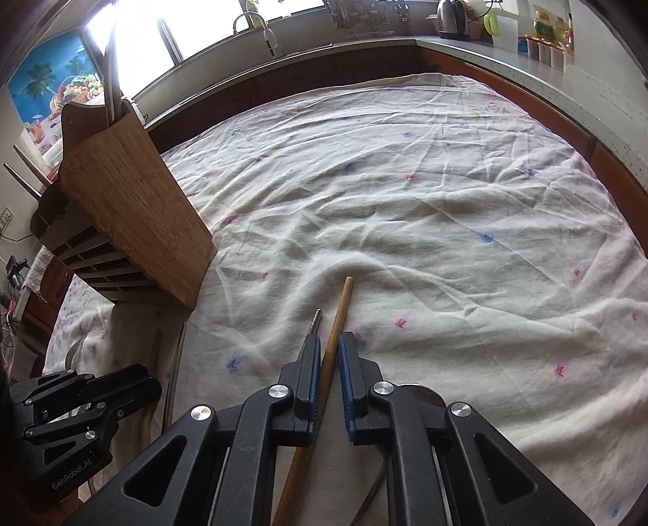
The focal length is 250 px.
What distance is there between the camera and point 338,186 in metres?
0.202

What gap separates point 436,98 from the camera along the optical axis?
0.281 m

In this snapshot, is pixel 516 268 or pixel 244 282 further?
pixel 244 282

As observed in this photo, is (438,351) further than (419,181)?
No

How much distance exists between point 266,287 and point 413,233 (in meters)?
0.099

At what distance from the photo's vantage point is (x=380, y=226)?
0.537 feet

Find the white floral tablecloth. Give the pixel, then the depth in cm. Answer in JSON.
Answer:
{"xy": [425, 208], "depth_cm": 16.3}

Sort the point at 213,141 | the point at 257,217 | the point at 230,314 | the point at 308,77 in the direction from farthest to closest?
the point at 308,77 → the point at 213,141 → the point at 257,217 → the point at 230,314

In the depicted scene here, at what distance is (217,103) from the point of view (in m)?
0.944

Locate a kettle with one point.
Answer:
(450, 14)

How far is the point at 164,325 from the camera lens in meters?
0.163

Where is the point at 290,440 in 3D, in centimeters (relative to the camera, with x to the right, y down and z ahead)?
(-1.1, 5.4, 6.3)

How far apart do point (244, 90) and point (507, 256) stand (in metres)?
1.195

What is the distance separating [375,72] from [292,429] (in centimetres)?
116.9

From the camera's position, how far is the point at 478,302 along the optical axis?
0.115 metres

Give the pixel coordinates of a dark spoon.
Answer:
(416, 391)

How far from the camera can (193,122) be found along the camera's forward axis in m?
1.005

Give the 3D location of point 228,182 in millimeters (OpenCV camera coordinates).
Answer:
(-107, -92, 261)

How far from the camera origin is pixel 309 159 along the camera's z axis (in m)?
0.242

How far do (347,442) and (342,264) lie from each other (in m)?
0.100

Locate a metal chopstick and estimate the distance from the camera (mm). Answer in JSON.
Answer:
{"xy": [314, 323], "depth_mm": 135}
